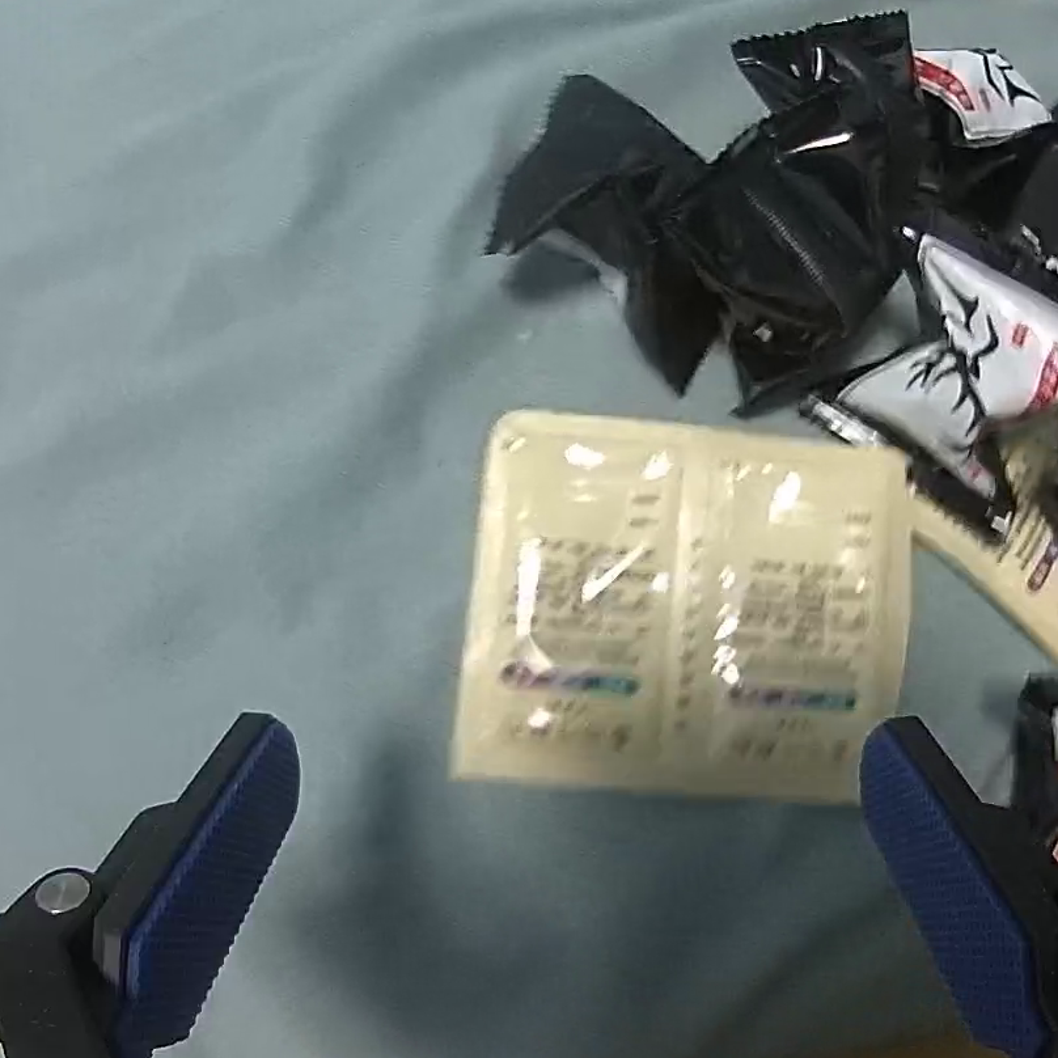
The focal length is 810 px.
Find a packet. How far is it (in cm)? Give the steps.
Pixel: (689, 610)
Edge pixels: (471, 591), (906, 633)
Size in pixels = sqrt((906 - 471)**2 + (633 - 591)**2) = 437 px
Actual size ~ 9.2 cm
Distance from the camera = focal length * actual size / size in pixels = 810 * 9.2 / 437 = 17.1 cm
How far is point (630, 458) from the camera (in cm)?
16.9
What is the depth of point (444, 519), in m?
0.165
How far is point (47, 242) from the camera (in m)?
0.181
